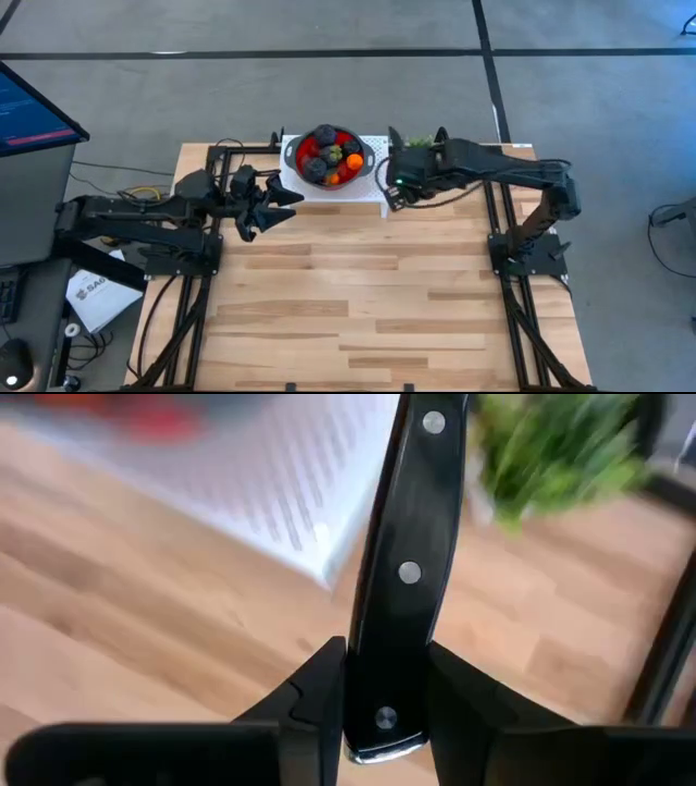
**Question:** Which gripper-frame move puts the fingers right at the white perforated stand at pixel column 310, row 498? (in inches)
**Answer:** left: 1 in, up: 1 in, forward: 6 in

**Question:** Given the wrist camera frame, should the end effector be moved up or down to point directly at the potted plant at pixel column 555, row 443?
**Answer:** up

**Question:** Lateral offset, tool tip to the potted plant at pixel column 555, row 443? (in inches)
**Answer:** right: 5 in

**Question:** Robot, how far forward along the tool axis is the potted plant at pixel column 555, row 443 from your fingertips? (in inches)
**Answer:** about 6 in

